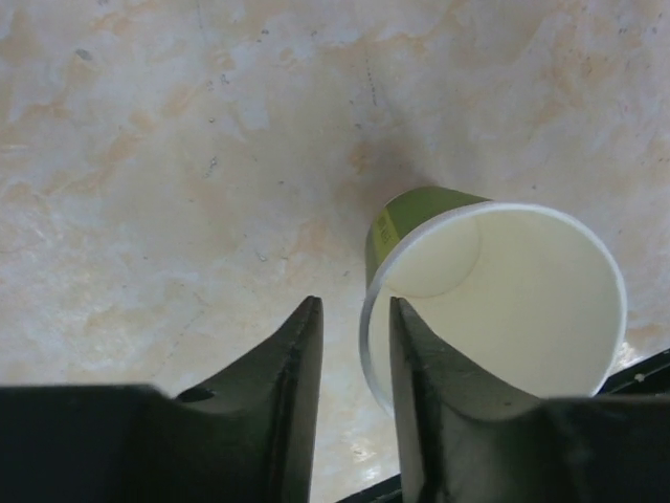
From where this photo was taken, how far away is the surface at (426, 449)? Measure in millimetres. 69 millimetres
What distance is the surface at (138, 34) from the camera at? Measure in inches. 7.8 inches
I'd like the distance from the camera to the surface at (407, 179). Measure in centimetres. 24.0 centimetres
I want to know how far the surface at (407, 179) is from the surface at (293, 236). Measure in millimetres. 68 millimetres
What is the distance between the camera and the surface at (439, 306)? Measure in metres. 0.241 metres
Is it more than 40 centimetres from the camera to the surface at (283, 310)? no
